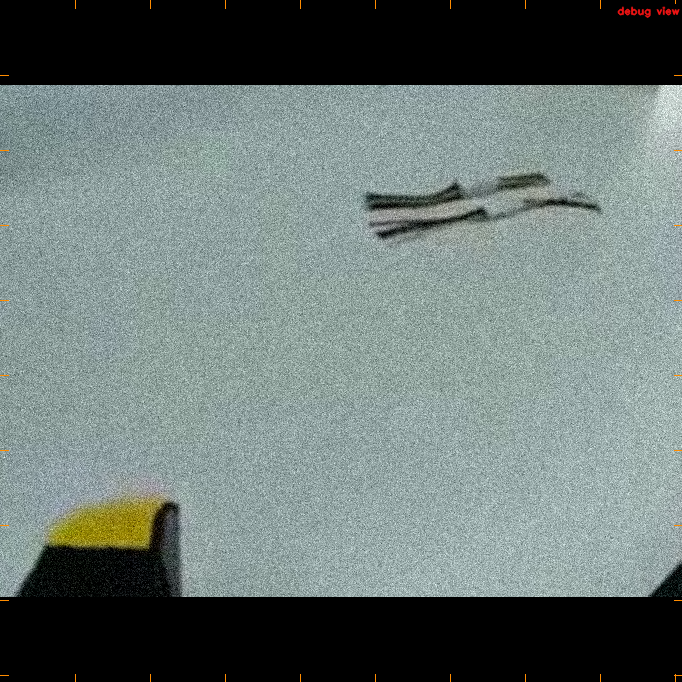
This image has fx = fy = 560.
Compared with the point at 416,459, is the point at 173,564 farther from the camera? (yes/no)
No.

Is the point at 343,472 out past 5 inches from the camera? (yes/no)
Yes.

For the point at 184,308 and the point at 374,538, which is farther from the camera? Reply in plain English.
That would be the point at 184,308.

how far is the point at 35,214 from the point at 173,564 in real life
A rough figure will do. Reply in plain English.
It comes to 10 inches.

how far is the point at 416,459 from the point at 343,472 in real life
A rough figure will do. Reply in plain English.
I get 1 inch.

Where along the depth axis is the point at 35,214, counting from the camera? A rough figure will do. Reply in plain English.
That's 11 inches.

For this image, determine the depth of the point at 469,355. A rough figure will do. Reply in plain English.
Looks like 10 inches.

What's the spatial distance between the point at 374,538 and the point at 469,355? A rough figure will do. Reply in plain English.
Looks like 4 inches.

